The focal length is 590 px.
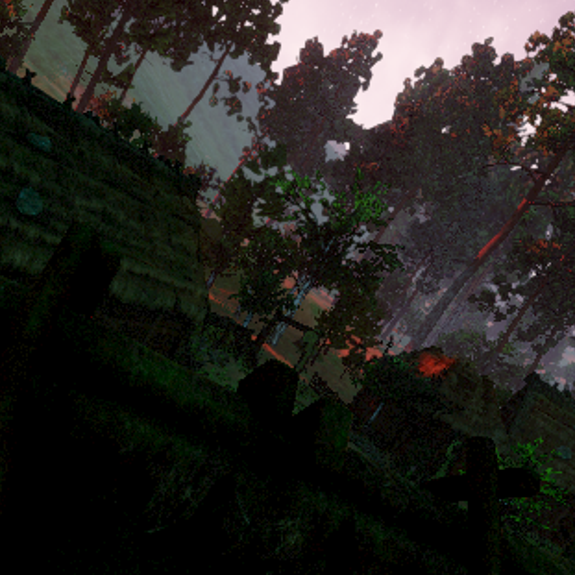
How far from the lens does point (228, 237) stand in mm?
51202

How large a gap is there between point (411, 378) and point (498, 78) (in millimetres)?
56358

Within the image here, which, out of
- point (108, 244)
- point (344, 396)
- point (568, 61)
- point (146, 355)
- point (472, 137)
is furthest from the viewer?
point (472, 137)

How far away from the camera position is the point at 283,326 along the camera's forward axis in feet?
152

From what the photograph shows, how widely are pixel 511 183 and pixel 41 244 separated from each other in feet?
254

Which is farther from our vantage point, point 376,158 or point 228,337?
point 376,158

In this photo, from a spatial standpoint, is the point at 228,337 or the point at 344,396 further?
the point at 344,396

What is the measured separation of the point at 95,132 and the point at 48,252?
5.70m

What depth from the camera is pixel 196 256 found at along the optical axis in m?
25.5

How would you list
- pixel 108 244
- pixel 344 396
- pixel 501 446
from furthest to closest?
pixel 344 396, pixel 501 446, pixel 108 244

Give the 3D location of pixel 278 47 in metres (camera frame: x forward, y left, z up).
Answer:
(66.59, 1.52, 25.59)

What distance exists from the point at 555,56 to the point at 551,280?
23.9m

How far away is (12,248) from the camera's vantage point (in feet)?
54.3

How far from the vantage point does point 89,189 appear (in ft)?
66.6

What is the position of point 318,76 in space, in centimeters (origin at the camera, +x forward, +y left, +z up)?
(7403, -314, 2479)

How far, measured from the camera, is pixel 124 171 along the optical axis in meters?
22.2

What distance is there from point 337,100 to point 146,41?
3427 cm

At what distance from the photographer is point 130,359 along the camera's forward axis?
2.43m

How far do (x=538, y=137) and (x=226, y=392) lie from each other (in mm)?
70775

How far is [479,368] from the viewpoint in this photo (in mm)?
75153

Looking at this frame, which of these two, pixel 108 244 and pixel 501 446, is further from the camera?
pixel 501 446

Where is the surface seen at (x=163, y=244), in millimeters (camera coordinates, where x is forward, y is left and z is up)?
(23087, 4984, 1638)

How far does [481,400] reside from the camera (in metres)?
36.7
